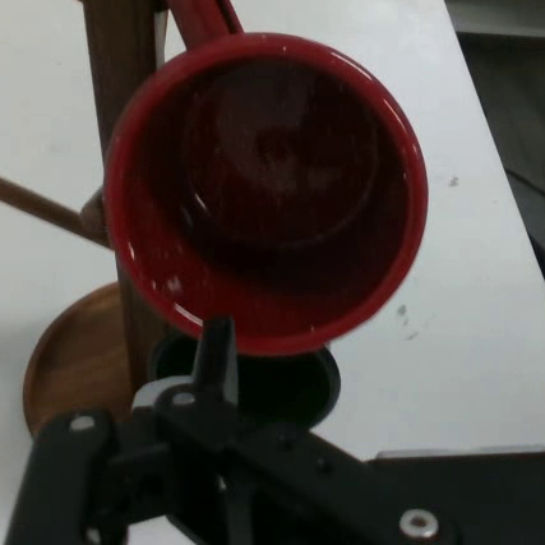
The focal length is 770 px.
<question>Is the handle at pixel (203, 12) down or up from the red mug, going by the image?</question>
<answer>up</answer>
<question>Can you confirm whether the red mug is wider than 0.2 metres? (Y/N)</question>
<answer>N</answer>
